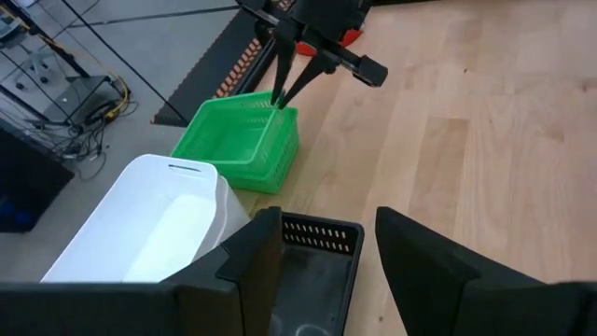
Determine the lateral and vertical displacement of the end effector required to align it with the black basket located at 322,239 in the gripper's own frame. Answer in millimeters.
right: 12 millimeters, down: 125 millimeters
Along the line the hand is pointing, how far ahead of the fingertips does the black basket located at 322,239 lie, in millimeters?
about 183 millimeters
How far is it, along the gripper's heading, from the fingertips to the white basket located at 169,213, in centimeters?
about 26.9 centimeters
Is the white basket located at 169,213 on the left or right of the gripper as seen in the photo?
left
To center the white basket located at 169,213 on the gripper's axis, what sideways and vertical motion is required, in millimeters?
left: 191 millimeters, down: 139 millimeters
